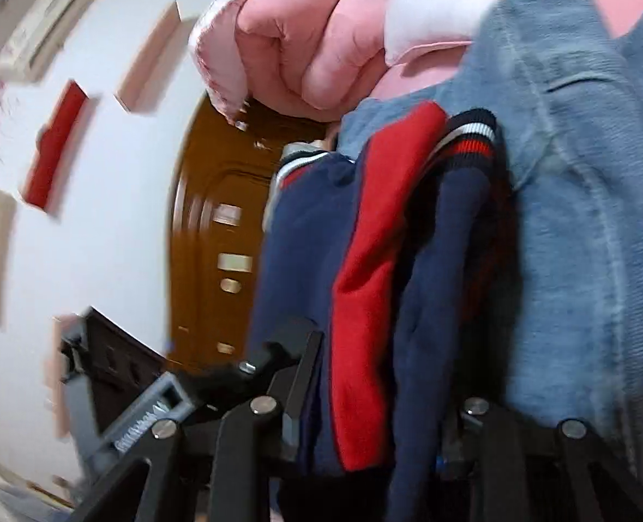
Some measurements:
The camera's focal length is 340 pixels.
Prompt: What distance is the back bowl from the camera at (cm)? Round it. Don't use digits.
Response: back bowl not visible

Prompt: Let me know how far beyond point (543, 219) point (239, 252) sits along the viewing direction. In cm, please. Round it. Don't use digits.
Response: ninety-six centimetres

